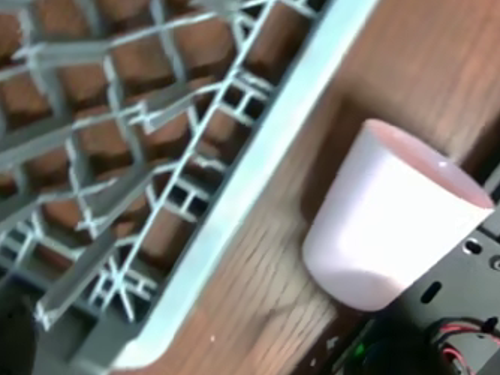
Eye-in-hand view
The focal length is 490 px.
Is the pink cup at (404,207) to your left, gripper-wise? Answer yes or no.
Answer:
no
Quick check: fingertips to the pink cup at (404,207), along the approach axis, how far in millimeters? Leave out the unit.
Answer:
120
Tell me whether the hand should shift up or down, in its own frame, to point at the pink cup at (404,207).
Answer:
down
